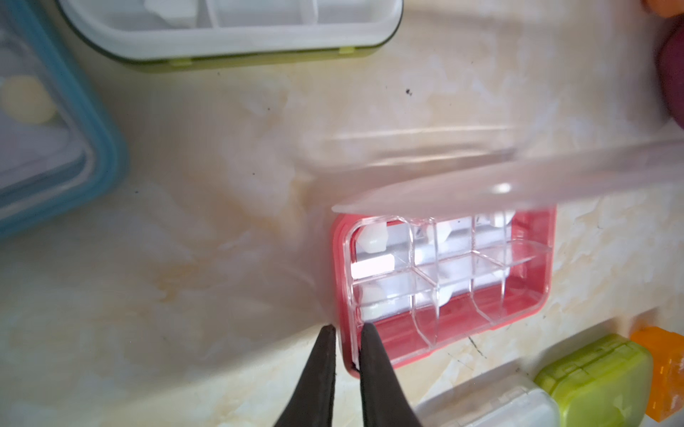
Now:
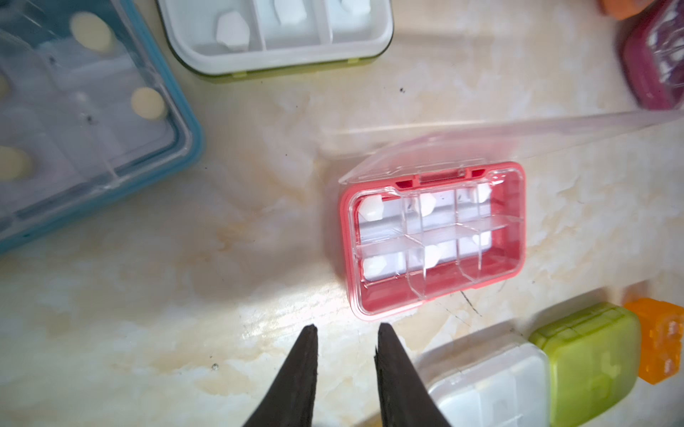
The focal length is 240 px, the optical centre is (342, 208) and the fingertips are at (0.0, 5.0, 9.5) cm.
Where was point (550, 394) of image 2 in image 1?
out of view
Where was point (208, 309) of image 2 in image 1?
[144, 378]
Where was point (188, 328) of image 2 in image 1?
[116, 403]
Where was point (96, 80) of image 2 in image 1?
out of view
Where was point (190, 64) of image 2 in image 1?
[98, 44]
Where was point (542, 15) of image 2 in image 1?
[578, 6]
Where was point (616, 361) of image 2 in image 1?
[627, 403]
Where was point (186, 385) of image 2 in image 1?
out of view
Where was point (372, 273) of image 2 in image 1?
[370, 315]
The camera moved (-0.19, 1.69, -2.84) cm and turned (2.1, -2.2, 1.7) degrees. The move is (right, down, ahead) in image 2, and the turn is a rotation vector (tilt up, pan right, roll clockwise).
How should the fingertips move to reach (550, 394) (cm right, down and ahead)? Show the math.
Match in image 1: out of view, so can't triangulate
Depth ~ 16.5 cm
Right of the camera ~ 14.4 cm
Down from the camera ~ 12.1 cm
From the fingertips = (right, down, depth) - fingertips = (14.4, 12.1, 16.5) - (0.0, 5.0, 9.5) = (14.4, 7.1, 7.0) cm
Is that point where the fingertips would close? no
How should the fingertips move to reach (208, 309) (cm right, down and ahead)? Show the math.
Match in image 1: (144, 378)
Lens distortion: small
Corrected for the turn = (144, 378) rotated by (-2.1, 2.2, -1.7) degrees = (159, 392)
Shift in y = 392 - 309 = 83 px
Pixels from centre = 392 - 208 = 184 px
Depth = (focal length * move down - pixels from centre * move ahead) / shift = (240 * 1.69 - 184 * (-2.84)) / 83 = (405.6 - (-522.56)) / 83 = 928.16 / 83 = 11.2 cm
Right of the camera ~ -6.3 cm
Down from the camera ~ 4.5 cm
From the fingertips = (right, down, depth) - fingertips = (-6.3, 4.5, 11.2) - (0.0, 5.0, 9.5) = (-6.3, -0.5, 1.7) cm
Is that point where the fingertips would close? no
